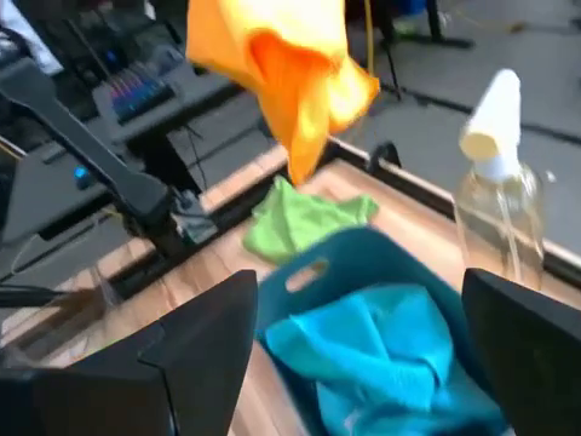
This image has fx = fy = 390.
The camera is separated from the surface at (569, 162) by 1.71 m.
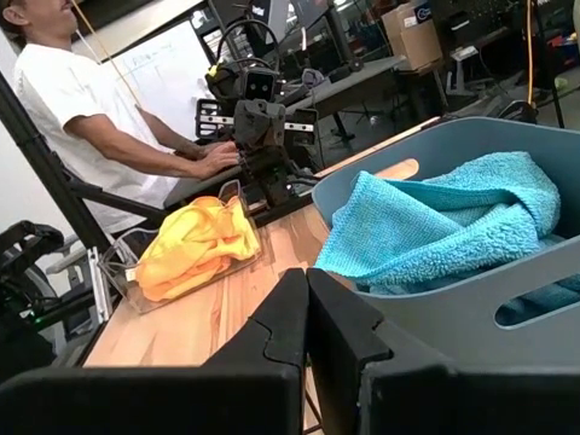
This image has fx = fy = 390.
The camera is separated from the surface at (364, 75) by 1.13 m.
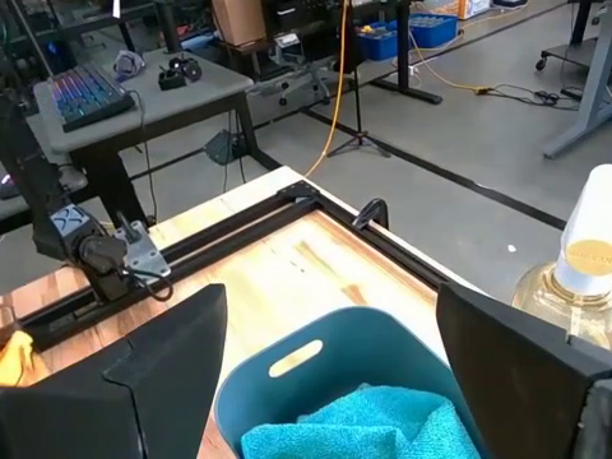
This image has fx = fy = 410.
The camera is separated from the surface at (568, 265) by 0.26 m.
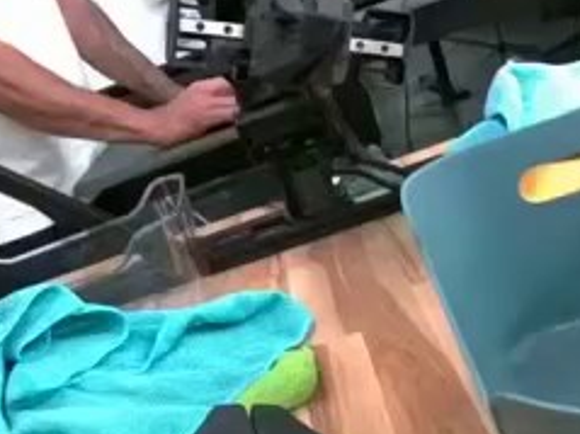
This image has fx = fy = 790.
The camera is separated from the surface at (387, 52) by 0.61 m.
